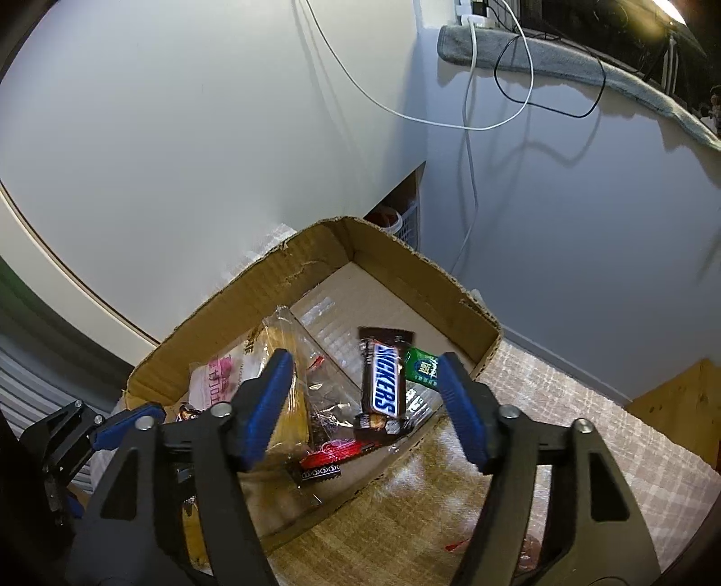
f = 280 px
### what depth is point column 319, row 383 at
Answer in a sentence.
Seen from the camera, point column 319, row 383 lies at a depth of 20.5 cm.

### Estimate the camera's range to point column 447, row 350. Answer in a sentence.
Seen from the camera, point column 447, row 350 lies at a depth of 20.5 cm.

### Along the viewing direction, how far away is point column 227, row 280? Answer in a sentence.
The depth at point column 227, row 280 is 29.5 cm.

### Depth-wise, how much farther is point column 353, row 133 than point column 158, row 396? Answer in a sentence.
The additional distance from the camera to point column 353, row 133, beyond point column 158, row 396, is 18.9 cm.

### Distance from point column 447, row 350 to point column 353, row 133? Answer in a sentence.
Point column 447, row 350 lies at a distance from point column 353, row 133 of about 34.2 cm.

